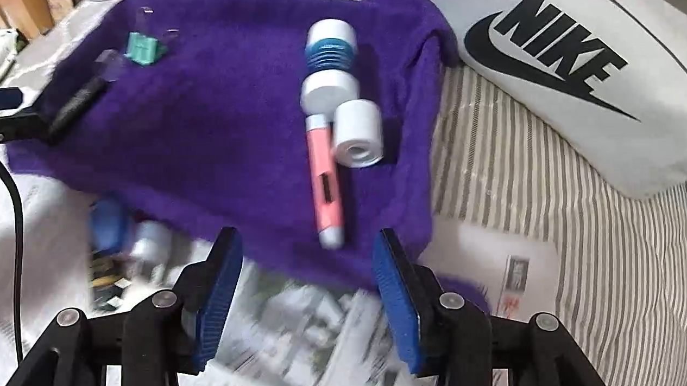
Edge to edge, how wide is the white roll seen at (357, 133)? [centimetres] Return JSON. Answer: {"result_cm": 2.8}
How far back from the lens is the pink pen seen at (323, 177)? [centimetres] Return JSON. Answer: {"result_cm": 18.6}
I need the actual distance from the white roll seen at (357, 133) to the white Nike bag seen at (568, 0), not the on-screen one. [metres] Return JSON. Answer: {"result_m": 0.168}
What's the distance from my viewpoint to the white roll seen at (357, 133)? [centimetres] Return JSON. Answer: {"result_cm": 18.6}
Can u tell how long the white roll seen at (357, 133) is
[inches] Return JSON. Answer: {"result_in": 1.6}
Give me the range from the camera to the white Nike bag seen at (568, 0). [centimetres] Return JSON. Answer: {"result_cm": 14.9}
